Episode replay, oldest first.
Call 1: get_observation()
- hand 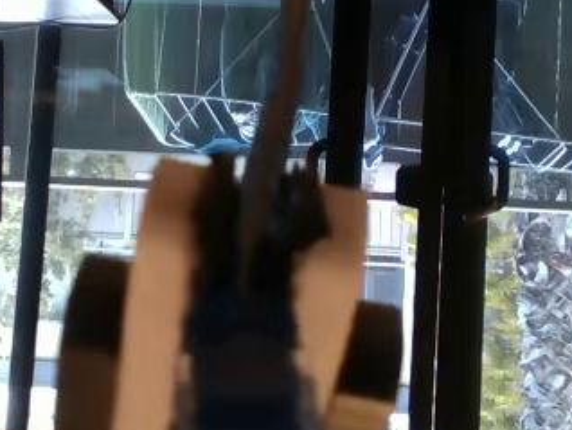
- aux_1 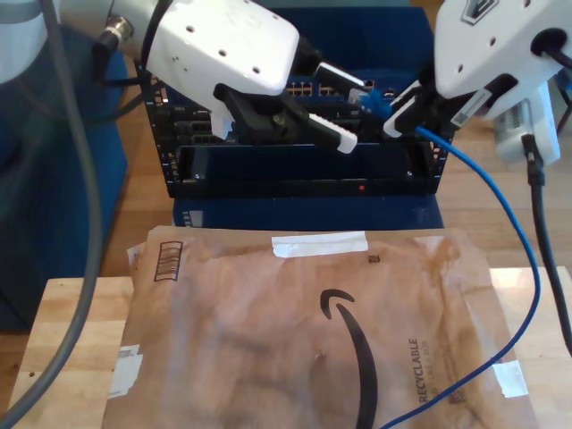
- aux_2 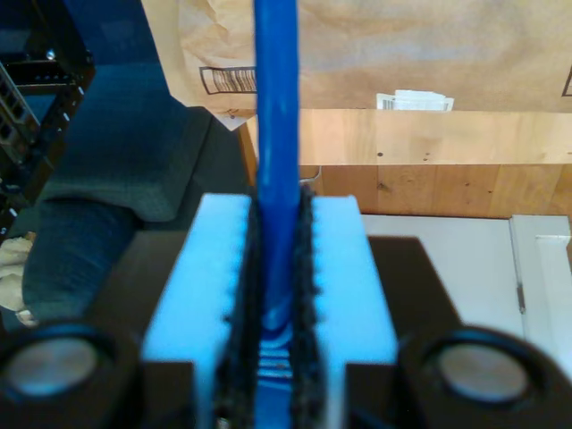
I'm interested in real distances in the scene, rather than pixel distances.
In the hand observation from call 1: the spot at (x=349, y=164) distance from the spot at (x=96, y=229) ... 0.73 metres
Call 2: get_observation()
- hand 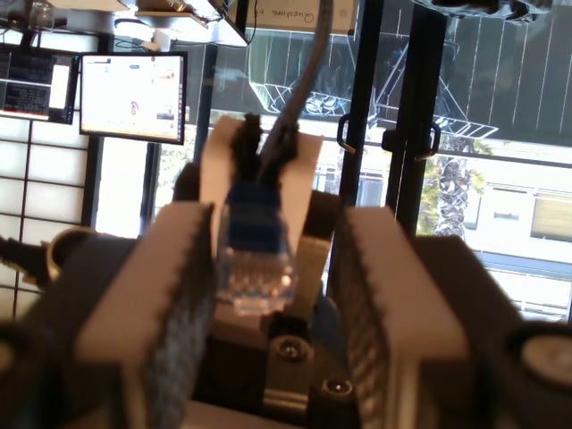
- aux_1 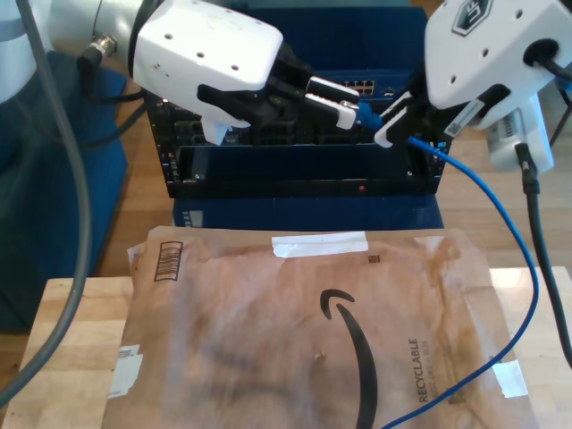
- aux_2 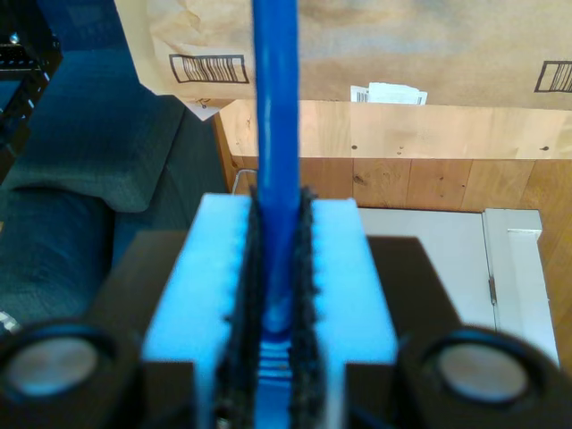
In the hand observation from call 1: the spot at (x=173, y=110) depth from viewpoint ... 2.96 metres
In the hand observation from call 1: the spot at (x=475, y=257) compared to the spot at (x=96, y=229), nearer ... the spot at (x=475, y=257)
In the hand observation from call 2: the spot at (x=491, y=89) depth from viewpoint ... 2.93 metres
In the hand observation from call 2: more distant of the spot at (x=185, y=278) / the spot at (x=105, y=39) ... the spot at (x=105, y=39)
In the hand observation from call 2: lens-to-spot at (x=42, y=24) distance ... 2.04 metres
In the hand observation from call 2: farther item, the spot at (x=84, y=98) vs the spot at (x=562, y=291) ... the spot at (x=562, y=291)
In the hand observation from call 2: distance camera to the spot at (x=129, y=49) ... 2.28 metres
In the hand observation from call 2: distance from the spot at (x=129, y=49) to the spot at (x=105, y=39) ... 0.10 metres
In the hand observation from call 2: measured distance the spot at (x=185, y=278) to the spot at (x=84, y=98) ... 2.22 metres
